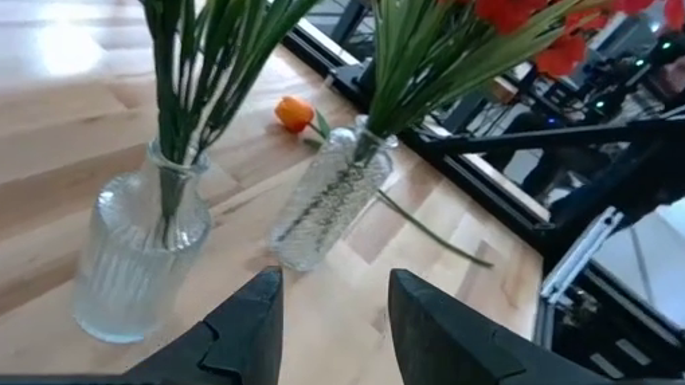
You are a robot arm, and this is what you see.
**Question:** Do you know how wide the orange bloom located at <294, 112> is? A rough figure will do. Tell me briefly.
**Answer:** I'd put it at 4 cm.

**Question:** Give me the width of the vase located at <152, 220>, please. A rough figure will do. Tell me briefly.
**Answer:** 5 cm

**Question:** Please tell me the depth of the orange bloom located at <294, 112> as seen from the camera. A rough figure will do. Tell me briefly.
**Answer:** I'd say 51 cm.

